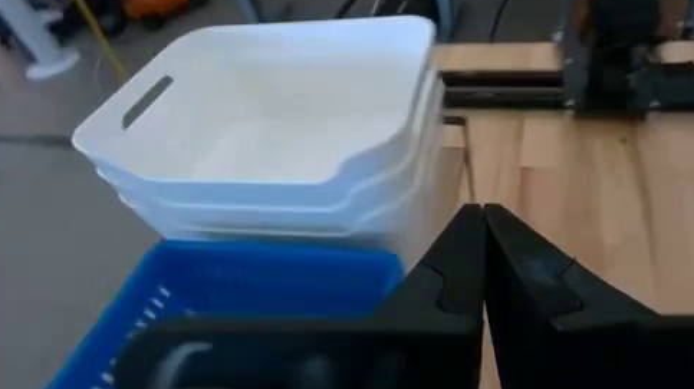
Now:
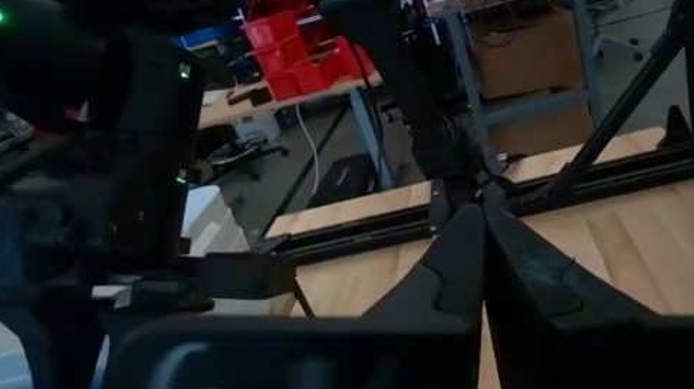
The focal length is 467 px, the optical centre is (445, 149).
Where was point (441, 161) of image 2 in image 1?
[613, 30]
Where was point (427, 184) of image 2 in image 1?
[552, 47]
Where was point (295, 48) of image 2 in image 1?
out of view
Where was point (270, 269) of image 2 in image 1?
moved
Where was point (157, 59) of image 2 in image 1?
moved
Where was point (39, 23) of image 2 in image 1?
moved
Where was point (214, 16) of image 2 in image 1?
moved
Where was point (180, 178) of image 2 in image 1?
moved
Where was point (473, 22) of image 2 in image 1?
out of view
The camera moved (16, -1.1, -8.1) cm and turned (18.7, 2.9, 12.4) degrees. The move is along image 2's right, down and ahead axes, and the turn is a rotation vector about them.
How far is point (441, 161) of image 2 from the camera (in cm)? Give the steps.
Same point in image 1: (613, 30)
Lens distortion: small
Corrected for the turn = (613, 30) rotated by (-18.7, -2.9, -12.4) degrees = (569, 156)
Shift in x = 569 − 441 = 128 px
Pixels from centre = 569 − 445 = 124 px
Depth = (focal length × move right − pixels from centre × move ahead) / shift = (467 × 16 − 124 × (-8.1)) / 128 = (7472 − (-1004.4)) / 128 = 8476.4 / 128 = 66.2 cm
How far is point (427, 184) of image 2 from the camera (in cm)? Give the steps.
Same point in image 1: (552, 47)
Lens distortion: small
Corrected for the turn = (552, 47) rotated by (-18.7, -2.9, -12.4) degrees = (518, 183)
Shift in x = 518 − 427 = 91 px
Pixels from centre = 518 − 445 = 73 px
Depth = (focal length × move right − pixels from centre × move ahead) / shift = (467 × 16 − 73 × (-8.1)) / 91 = (7472 − (-591.3)) / 91 = 8063.3 / 91 = 88.6 cm
